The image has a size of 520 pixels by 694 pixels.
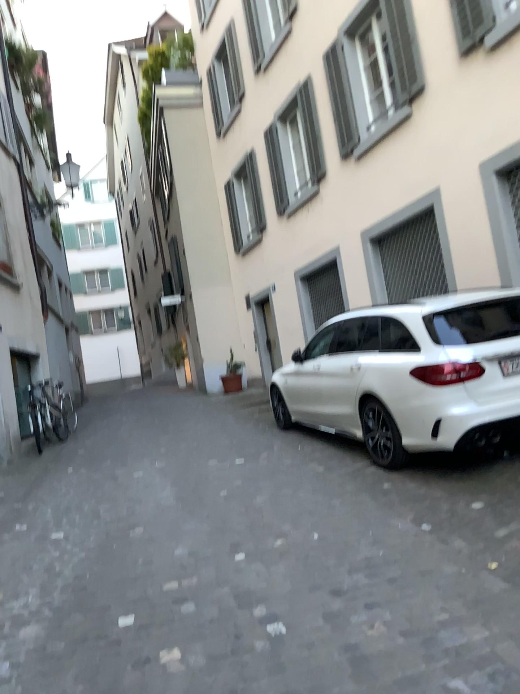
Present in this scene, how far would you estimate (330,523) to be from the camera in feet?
13.2

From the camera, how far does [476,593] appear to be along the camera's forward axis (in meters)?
2.79

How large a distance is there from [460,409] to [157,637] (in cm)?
264

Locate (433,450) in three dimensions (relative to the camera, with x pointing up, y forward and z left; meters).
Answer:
(-0.86, 4.48, -1.35)

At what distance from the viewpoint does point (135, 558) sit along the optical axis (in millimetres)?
3787

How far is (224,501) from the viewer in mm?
4852

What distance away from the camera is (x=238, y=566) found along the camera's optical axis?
136 inches

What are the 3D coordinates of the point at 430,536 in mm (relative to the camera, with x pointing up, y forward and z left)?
(-1216, 3564, -1060)

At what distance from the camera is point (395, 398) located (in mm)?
4727

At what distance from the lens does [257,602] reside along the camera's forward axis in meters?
2.97

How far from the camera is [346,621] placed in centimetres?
267

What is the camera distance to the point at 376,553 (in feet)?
11.3

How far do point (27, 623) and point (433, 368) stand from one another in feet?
10.5

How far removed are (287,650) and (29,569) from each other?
214 cm

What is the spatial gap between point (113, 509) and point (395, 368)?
269cm

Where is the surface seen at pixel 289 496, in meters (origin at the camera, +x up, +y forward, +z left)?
(-1.30, 4.79, -0.26)
